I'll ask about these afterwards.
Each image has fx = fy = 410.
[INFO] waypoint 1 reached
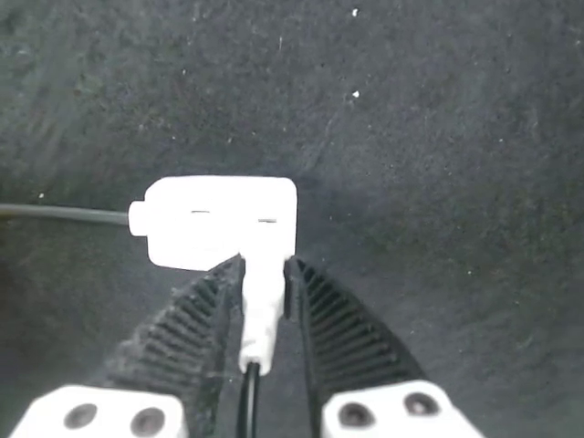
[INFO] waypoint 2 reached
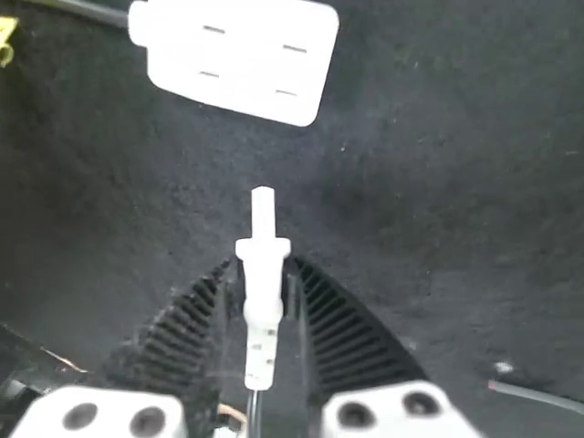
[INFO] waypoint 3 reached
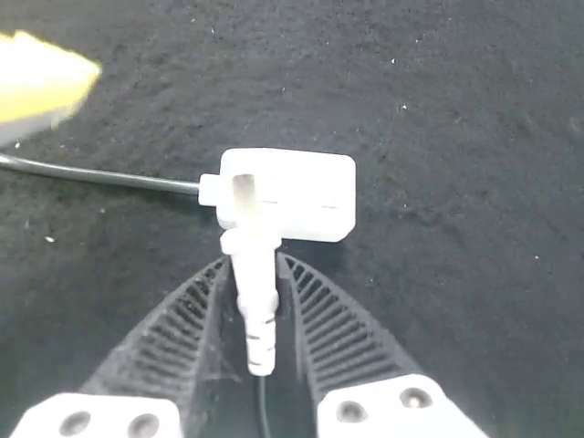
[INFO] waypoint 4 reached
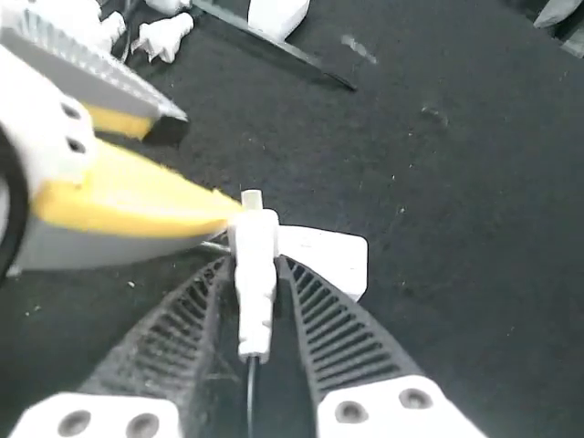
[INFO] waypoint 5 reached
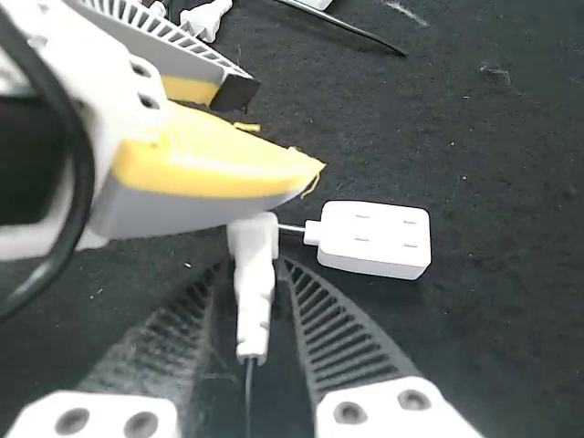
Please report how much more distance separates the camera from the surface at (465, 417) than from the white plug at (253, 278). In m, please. 0.054
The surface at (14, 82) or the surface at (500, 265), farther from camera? surface at (500, 265)
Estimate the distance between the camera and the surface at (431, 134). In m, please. 0.243
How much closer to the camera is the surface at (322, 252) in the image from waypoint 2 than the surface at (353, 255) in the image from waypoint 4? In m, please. 0.031
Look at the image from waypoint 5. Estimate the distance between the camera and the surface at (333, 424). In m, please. 0.071
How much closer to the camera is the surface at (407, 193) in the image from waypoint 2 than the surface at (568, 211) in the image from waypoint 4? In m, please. 0.117
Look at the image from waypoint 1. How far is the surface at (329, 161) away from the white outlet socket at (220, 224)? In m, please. 0.041
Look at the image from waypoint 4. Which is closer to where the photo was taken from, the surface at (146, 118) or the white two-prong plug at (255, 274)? white two-prong plug at (255, 274)
